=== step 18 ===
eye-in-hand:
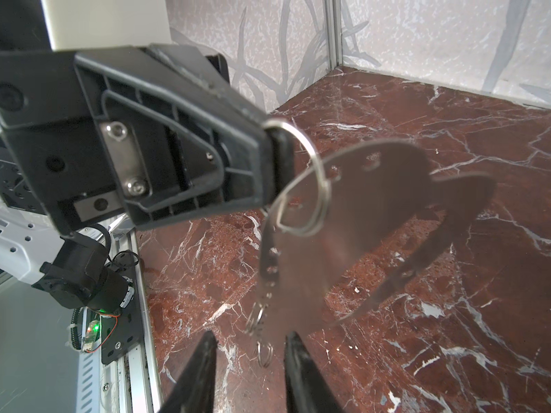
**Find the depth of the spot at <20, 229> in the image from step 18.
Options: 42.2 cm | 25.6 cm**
25.6 cm

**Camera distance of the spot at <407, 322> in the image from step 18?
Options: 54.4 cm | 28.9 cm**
28.9 cm

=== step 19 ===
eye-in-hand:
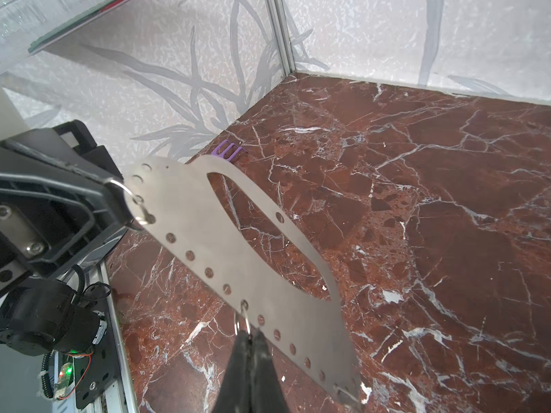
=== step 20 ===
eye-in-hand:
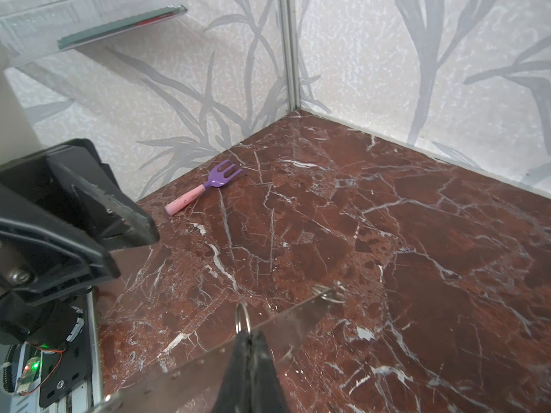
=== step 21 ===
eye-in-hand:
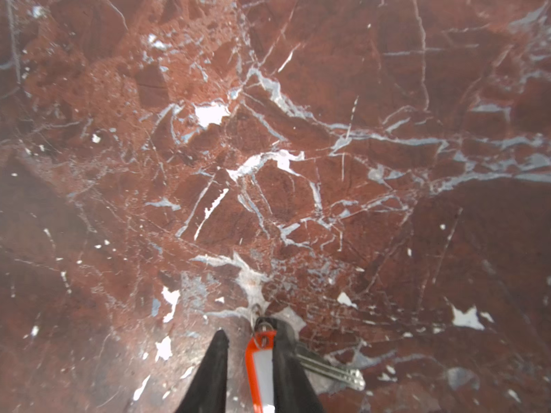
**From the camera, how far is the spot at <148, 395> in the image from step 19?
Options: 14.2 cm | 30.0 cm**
30.0 cm

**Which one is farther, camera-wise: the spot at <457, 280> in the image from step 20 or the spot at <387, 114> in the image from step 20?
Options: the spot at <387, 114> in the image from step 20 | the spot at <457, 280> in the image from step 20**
the spot at <387, 114> in the image from step 20

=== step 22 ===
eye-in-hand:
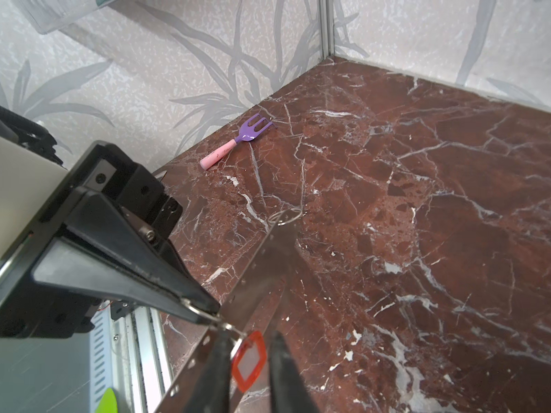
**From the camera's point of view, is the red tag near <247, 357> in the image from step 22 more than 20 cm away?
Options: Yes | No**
No

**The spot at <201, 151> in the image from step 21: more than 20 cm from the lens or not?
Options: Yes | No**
No

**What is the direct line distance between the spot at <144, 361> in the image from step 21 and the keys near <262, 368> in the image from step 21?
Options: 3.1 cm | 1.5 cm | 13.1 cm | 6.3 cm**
6.3 cm

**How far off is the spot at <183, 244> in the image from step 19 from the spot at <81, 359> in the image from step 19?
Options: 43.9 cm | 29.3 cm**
43.9 cm

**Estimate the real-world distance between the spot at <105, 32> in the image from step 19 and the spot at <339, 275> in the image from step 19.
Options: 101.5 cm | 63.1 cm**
63.1 cm

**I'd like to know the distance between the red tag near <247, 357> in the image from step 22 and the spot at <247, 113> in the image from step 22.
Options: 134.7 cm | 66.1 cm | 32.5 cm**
66.1 cm

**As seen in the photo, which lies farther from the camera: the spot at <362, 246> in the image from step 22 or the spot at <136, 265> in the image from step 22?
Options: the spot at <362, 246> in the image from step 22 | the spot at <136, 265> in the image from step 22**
the spot at <362, 246> in the image from step 22

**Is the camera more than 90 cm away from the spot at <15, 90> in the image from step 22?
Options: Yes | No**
No

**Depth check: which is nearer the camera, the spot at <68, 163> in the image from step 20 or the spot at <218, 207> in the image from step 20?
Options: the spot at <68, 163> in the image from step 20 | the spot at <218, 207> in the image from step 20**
the spot at <68, 163> in the image from step 20

